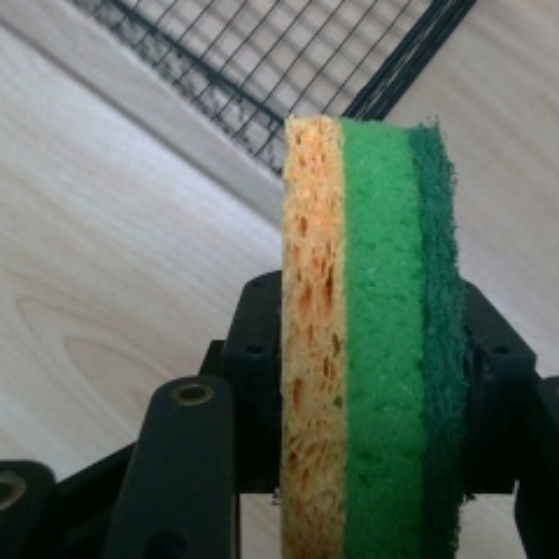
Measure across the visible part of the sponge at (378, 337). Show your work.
True size ≈ 2.5 cm
Opposite edges: (282, 336), (461, 338)
Apparent size = √((461 - 282)² + (338 - 336)²) = 179 px
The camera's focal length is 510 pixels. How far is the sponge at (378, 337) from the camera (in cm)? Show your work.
Depth = focal length × true size / apparent size = 510 × 2.5 / 179 = 7.1 cm
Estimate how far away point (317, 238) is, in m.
0.073
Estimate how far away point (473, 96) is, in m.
0.240
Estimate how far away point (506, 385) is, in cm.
7.6
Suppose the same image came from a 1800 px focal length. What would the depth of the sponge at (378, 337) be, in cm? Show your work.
Depth = focal length × true size / apparent size = 1800 × 2.5 / 179 = 25.1 cm
